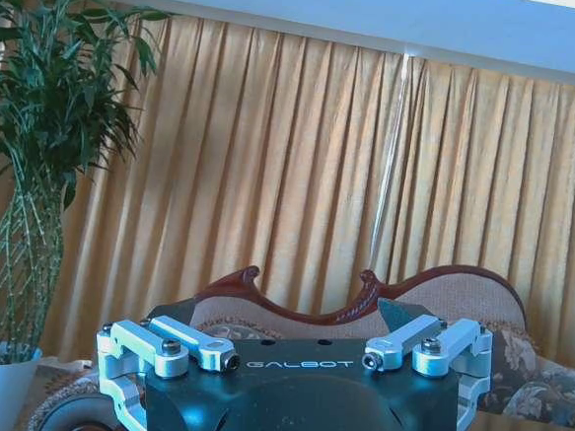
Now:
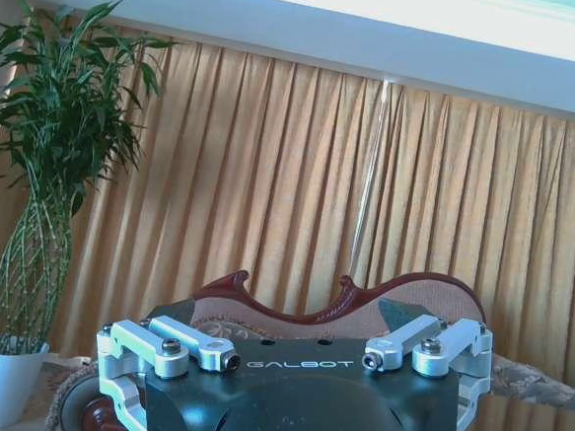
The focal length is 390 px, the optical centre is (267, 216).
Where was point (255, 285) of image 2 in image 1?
[267, 282]
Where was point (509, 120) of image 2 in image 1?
[544, 95]
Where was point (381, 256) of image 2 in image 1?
[403, 248]
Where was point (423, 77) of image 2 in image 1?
[450, 47]
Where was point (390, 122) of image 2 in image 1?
[411, 101]
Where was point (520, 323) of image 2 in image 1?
[559, 318]
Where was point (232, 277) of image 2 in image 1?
[241, 274]
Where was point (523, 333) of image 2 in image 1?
[562, 330]
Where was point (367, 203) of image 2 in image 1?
[387, 190]
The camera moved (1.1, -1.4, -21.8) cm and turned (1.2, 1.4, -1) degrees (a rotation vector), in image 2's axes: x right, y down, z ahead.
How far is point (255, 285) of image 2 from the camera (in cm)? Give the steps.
Same point in image 1: (267, 282)
Lens distortion: small
Without the rotation = (267, 282) rotated by (-1.2, -1.4, 1) degrees = (256, 290)
Disparity in y = 290 - 285 = 5 px, too small to triangulate
Depth by eye ≈ 263.0 cm
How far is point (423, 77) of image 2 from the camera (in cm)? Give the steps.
Same point in image 1: (450, 47)
Lens distortion: small
Without the rotation = (450, 47) rotated by (-1.2, -1.4, 1) degrees = (440, 61)
Disparity in x = 440 - 423 = 17 px
Pixels from centre = 440 - 267 = 173 px
Depth = (focal length × move right - pixels from centre × move ahead) / disparity = (390 × 1.1 - 173 × (-21.8)) / 17 = (429 - (-3771.4)) / 17 = 4200.4 / 17 = 247.1 cm
